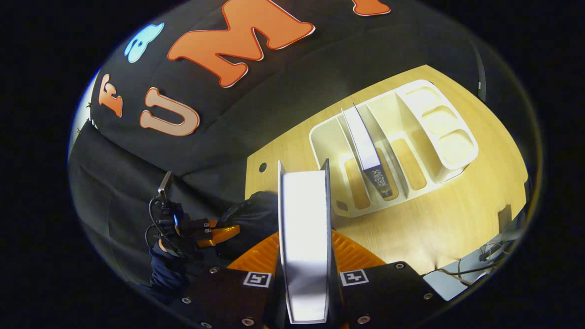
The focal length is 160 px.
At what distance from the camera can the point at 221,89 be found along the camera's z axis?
1.419 ft

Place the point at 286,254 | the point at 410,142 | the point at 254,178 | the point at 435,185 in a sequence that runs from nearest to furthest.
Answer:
1. the point at 286,254
2. the point at 435,185
3. the point at 410,142
4. the point at 254,178

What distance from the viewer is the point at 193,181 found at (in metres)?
0.75

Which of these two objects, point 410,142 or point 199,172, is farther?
point 199,172

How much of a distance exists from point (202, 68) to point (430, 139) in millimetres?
599

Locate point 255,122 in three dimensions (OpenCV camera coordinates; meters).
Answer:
(-0.158, -0.199, 0.643)

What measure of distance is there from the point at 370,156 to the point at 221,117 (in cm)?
56.1

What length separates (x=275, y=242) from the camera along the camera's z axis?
0.380 ft

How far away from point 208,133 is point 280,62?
45.3 cm

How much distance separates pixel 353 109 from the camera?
0.28 m

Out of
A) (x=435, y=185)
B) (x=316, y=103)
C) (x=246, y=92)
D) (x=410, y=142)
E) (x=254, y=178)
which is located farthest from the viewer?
(x=254, y=178)

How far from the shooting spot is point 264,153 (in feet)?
2.61

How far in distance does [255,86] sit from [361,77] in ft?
1.22

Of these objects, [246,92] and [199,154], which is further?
[199,154]

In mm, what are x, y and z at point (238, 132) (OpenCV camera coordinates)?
(-242, -162, 680)

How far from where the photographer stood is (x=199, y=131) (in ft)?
1.97

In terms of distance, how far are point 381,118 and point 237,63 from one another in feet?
1.41

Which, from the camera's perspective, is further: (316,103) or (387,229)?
(316,103)

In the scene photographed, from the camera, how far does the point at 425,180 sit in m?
0.30

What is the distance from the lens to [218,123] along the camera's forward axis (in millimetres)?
589

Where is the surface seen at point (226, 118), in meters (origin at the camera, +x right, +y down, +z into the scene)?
(-0.265, -0.207, 0.579)

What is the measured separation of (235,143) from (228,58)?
0.47 m

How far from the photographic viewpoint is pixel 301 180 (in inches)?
4.74
